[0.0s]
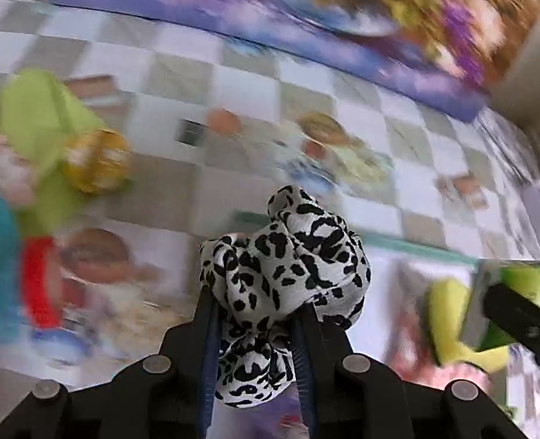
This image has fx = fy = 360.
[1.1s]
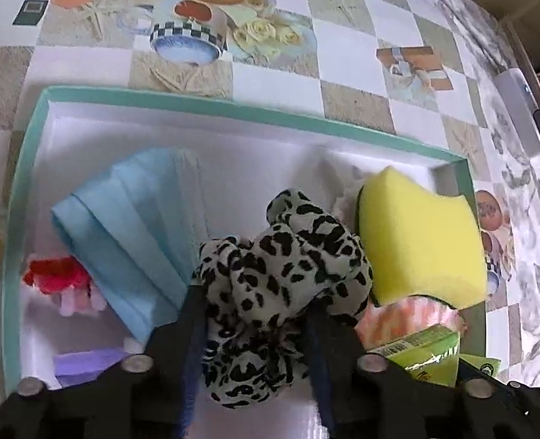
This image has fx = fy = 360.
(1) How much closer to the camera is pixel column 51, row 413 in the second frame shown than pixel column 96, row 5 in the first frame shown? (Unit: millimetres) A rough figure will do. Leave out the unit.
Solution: 251
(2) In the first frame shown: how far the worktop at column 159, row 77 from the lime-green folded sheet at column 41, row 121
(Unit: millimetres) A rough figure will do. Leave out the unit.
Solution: 119
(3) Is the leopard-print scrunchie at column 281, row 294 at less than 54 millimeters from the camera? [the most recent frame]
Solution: Nope
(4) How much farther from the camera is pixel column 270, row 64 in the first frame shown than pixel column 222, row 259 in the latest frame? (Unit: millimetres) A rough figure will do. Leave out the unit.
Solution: 251
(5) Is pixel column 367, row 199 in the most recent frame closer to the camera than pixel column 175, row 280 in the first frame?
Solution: Yep
